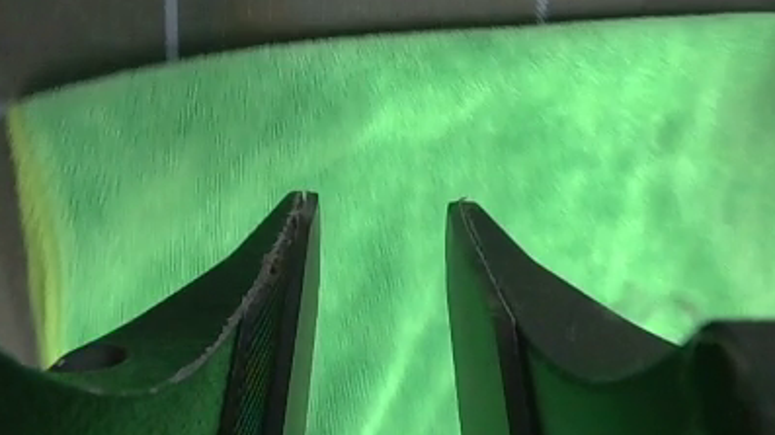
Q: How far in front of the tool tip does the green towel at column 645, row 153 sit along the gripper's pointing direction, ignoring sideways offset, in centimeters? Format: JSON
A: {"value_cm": 6.8}
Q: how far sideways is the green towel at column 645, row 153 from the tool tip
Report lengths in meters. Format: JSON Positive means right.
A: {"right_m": 0.084}
